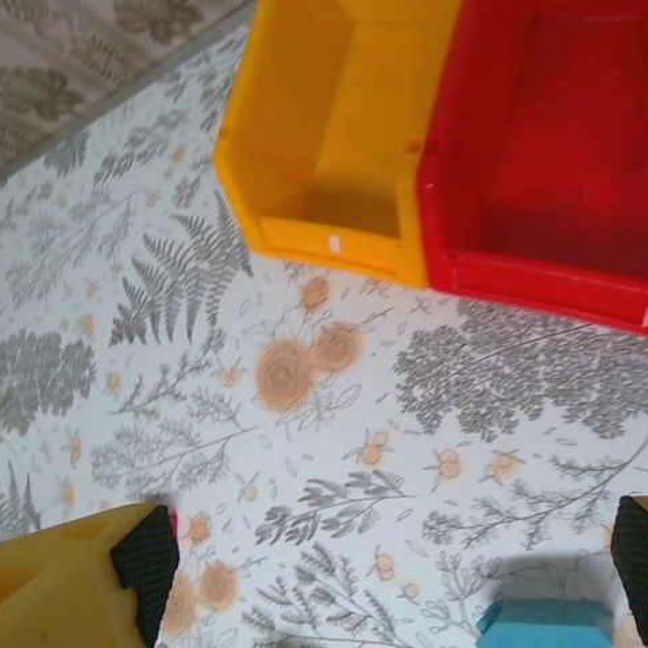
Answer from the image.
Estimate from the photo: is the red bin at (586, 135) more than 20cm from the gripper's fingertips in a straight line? Yes.
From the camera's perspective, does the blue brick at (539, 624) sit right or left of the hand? Right.
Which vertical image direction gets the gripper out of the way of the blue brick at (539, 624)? Up.
